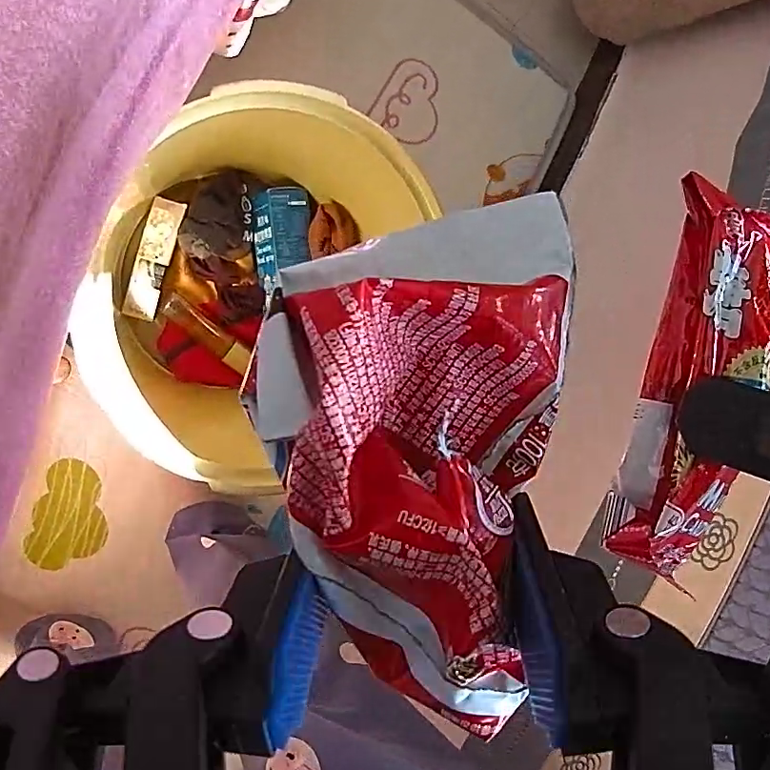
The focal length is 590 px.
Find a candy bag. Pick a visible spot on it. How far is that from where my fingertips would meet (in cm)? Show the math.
Where the fingertips would meet: pixel (416, 523), depth ~ 13.1 cm
Candy bag: pixel (407, 363), depth ~ 9.2 cm
Forward = object depth - fingertip depth = 9.2 - 13.1 = -3.9 cm
Right of the fingertips ~ -0.1 cm
Down from the fingertips ~ -3.6 cm
Total distance = sqrt(forward**2 + right**2 + down**2) = sqrt((-3.9)**2 + (-0.1)**2 + (-3.6)**2) = 5.3 cm
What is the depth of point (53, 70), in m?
0.122
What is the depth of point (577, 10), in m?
0.701
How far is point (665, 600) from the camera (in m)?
0.360
